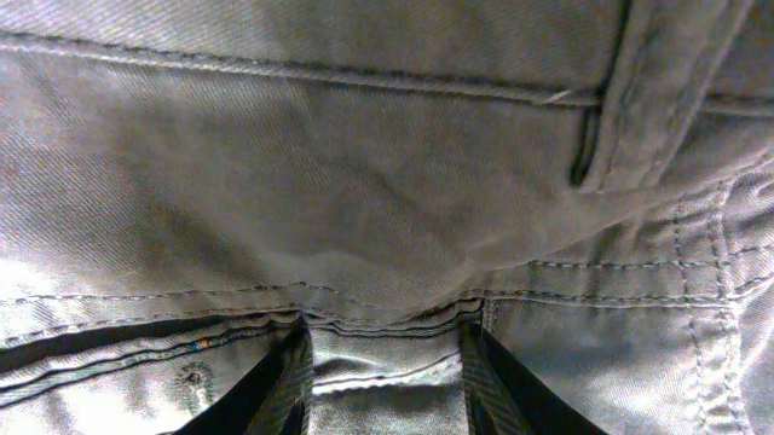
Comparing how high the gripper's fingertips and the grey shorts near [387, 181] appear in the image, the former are lower.
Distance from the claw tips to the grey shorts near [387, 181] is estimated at 4.5 centimeters.
